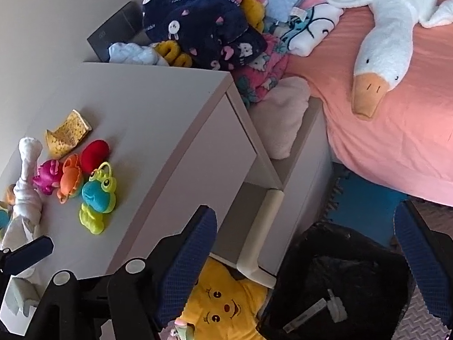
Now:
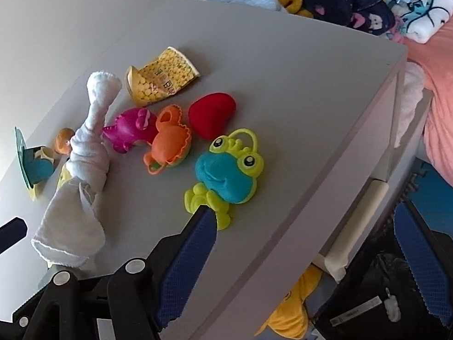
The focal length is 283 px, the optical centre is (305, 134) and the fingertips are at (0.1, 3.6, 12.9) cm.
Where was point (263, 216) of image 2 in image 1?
[121, 219]
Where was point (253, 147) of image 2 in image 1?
[109, 173]
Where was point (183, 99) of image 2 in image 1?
[80, 148]
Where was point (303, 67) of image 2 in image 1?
[151, 109]
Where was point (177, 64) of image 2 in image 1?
[77, 123]
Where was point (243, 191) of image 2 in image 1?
[105, 203]
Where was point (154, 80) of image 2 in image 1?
[63, 138]
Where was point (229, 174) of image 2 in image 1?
[95, 193]
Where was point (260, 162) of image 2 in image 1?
[113, 182]
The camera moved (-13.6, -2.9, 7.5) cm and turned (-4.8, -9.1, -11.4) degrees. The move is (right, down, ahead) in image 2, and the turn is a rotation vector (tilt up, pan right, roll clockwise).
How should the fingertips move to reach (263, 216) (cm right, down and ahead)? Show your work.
Match in image 1: (121, 219)
Lens distortion: too large to triangulate
Depth by eye: about 20.4 cm
Right of the camera: about -3.1 cm
Down from the camera: about 6.1 cm
From the fingertips = (right, down, depth) - fingertips = (-3.1, 6.1, 20.4) - (0.1, 3.6, 12.9) = (-3.2, 2.5, 7.5) cm
Is that point where the fingertips would close? no
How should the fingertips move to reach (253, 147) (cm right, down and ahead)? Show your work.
Match in image 1: (109, 173)
Lens distortion: too large to triangulate
Depth by eye: about 21.0 cm
Right of the camera = (x - centre x) * depth / focal length = (253 - 305) * 21.0 / 283 = -3.9 cm
Down from the camera = (y - centre y) * depth / focal length = (147 - 134) * 21.0 / 283 = 1.0 cm
From the fingertips = (right, down, depth) - fingertips = (-3.9, 1.0, 21.0) - (0.1, 3.6, 12.9) = (-4.0, -2.6, 8.1) cm
Is that point where the fingertips would close? no
